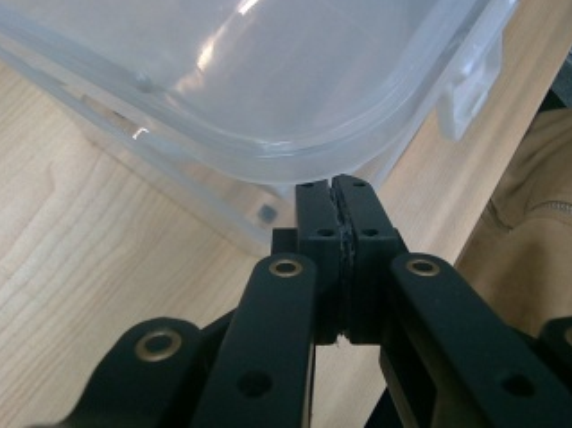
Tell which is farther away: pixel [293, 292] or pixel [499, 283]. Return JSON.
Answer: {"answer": "pixel [499, 283]"}
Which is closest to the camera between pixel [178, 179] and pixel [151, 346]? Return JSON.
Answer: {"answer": "pixel [151, 346]"}
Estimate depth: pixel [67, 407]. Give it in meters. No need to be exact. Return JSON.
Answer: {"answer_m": 0.23}
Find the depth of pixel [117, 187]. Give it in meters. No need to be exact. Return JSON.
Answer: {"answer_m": 0.25}
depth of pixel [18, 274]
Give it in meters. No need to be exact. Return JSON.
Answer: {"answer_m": 0.24}
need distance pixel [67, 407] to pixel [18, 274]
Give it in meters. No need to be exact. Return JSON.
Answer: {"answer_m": 0.08}
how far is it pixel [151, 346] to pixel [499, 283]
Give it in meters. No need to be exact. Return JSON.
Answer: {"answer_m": 0.27}
